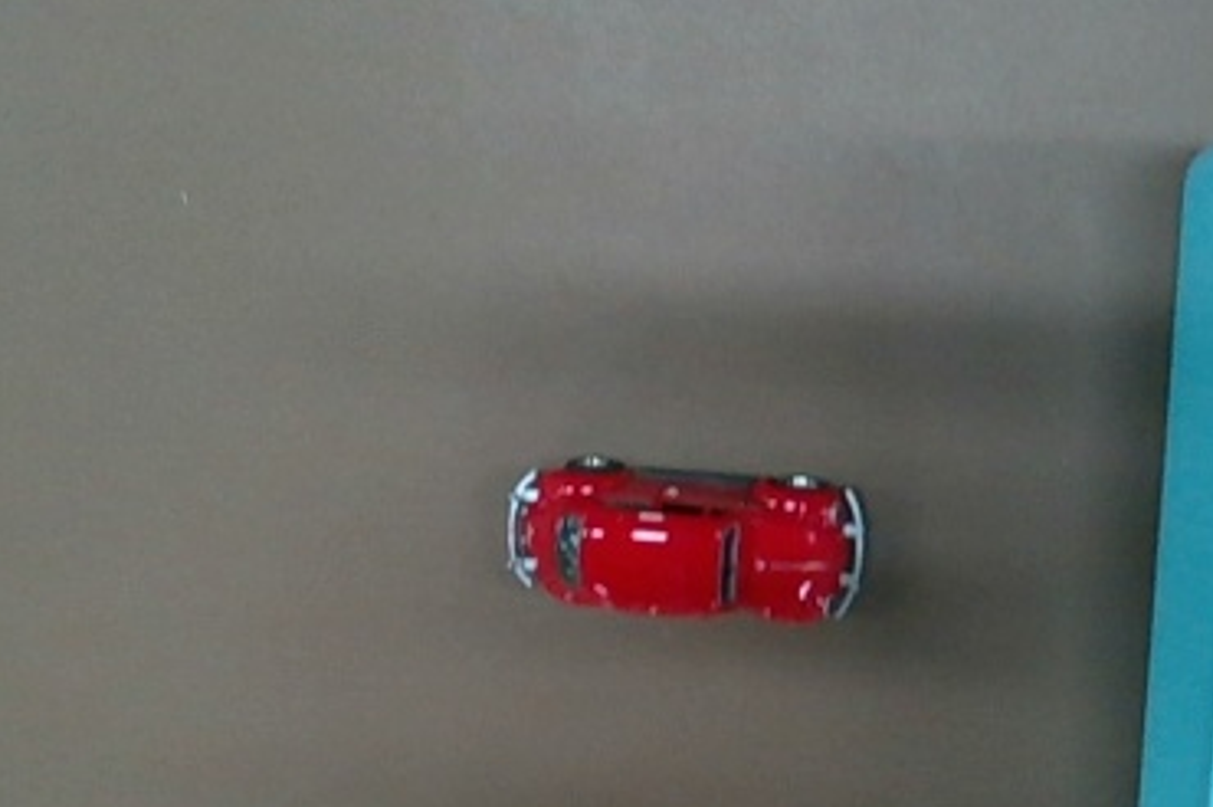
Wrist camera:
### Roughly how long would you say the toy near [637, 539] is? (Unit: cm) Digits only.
11.6

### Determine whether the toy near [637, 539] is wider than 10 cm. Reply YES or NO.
NO

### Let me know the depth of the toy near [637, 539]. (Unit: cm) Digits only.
39.4

